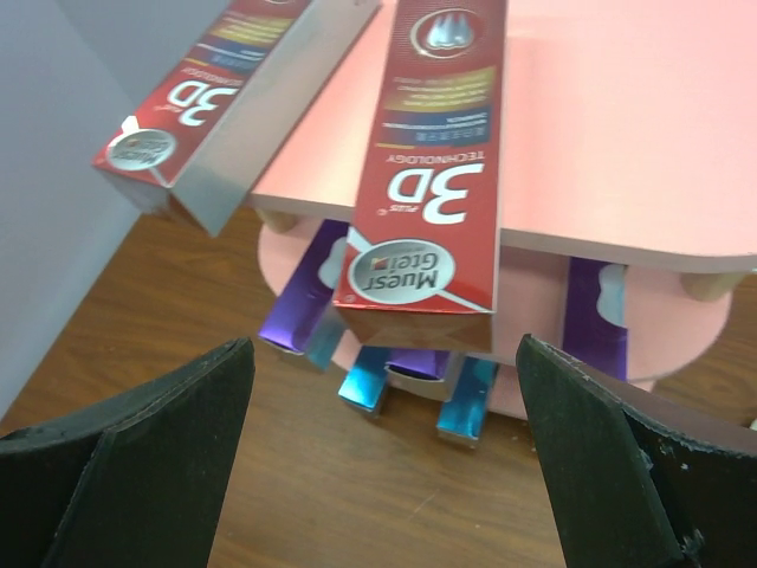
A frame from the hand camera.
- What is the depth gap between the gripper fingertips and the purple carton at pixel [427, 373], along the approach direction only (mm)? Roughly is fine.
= 73
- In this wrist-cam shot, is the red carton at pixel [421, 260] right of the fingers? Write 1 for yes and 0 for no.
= 1
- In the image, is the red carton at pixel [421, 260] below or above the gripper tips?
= above
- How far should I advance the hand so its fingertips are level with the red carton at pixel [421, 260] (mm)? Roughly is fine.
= 32
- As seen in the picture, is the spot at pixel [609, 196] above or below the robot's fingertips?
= above
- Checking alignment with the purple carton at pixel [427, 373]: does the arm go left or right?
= right
